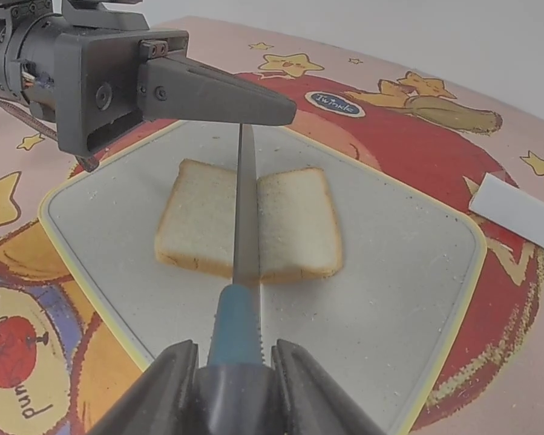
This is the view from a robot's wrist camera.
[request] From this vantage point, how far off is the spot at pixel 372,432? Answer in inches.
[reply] Around 2.3 inches.
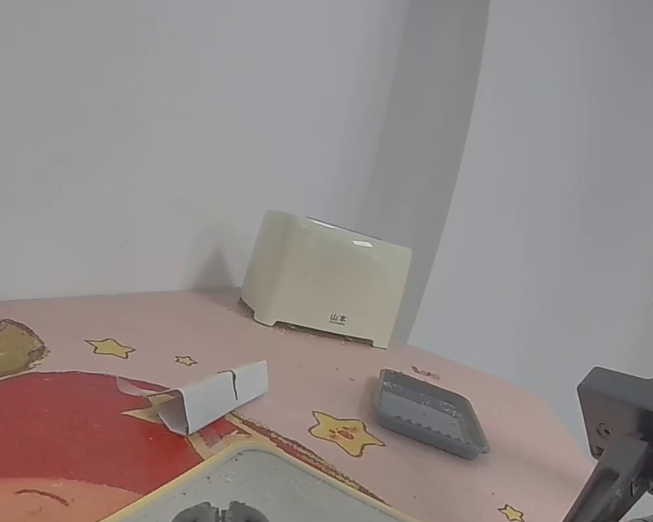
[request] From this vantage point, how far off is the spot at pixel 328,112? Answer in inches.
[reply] Around 40.2 inches.
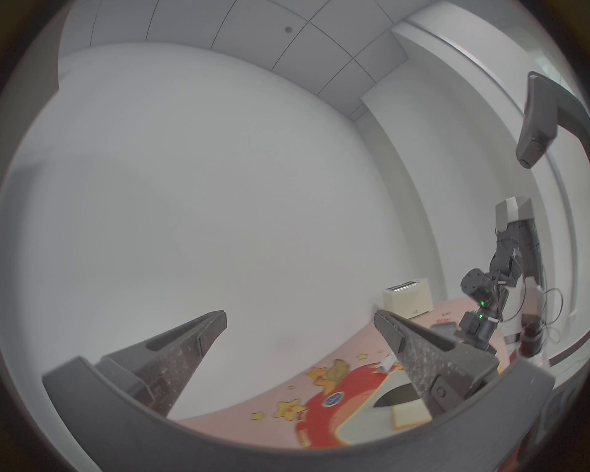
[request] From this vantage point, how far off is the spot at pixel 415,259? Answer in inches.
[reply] Around 53.5 inches.
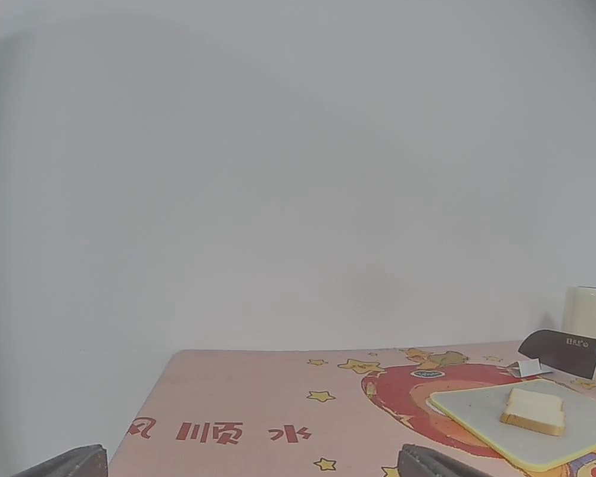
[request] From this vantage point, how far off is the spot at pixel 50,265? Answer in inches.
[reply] Around 20.3 inches.
